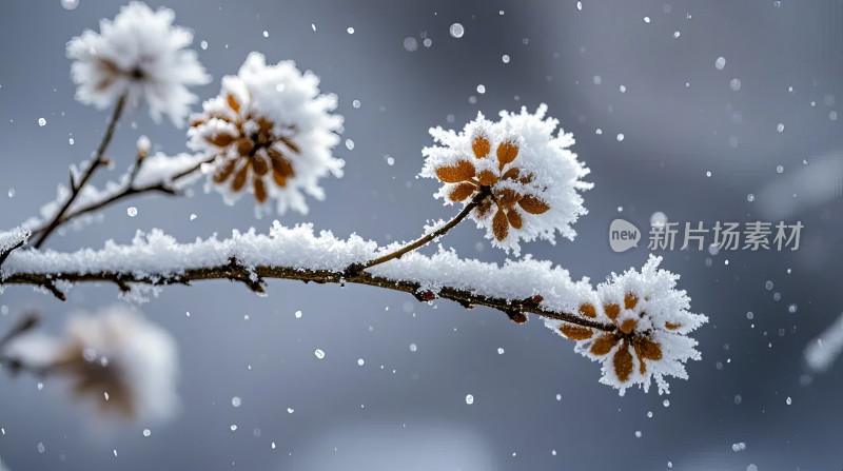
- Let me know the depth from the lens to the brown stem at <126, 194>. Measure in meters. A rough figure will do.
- 0.13 meters
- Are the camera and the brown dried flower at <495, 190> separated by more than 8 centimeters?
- yes
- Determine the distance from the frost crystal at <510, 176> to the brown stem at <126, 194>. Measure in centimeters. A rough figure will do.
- 7 centimeters
